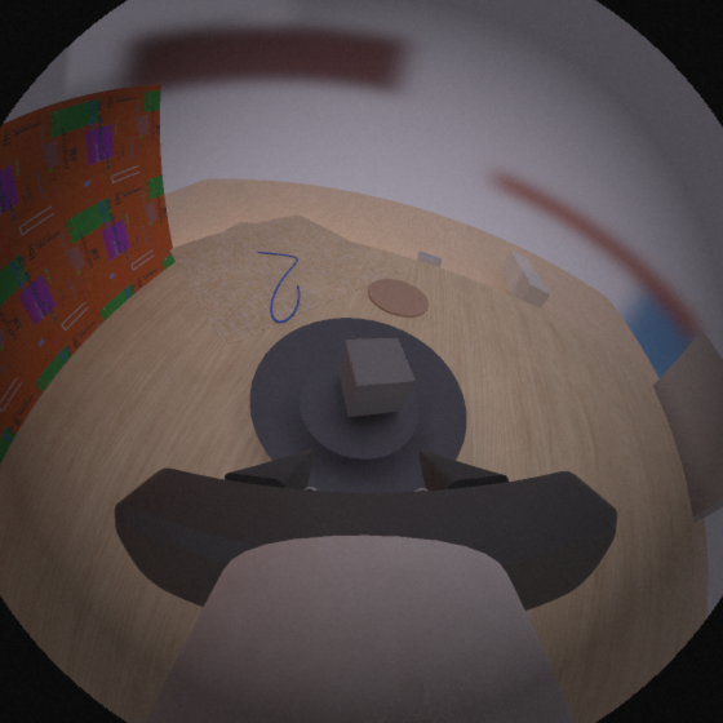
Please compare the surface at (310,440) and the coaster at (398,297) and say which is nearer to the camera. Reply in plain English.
That would be the surface at (310,440).
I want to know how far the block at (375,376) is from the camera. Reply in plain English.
Around 21.7 cm.
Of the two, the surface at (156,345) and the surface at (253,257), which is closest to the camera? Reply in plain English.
The surface at (156,345) is closer to the camera.
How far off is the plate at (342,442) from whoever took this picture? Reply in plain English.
Close to 22.8 cm.
